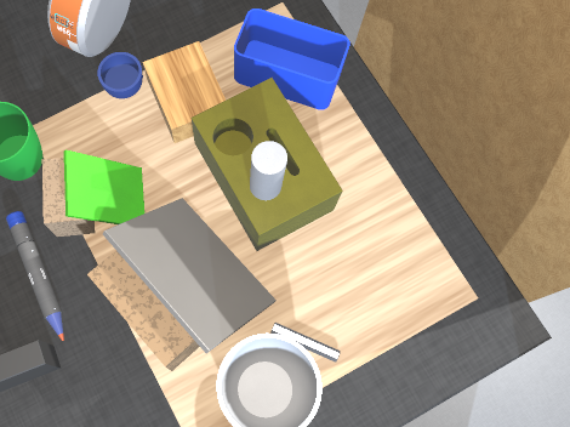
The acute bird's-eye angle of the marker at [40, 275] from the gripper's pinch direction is 66 degrees.
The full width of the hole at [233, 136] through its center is 3.2 cm.
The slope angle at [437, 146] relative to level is 90 degrees.
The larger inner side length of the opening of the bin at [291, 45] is 8.6 cm.
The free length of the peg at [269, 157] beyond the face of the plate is 5.7 cm.
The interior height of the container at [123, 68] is 1.4 cm.
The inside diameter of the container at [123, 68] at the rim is 3.3 cm.
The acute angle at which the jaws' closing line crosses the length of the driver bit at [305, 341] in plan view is 24 degrees.
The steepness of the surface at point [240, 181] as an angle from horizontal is 0 degrees.
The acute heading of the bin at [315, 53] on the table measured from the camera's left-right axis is 19 degrees.
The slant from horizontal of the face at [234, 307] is 42 degrees.
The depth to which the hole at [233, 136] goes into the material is 2.4 cm.
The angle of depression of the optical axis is 72 degrees.
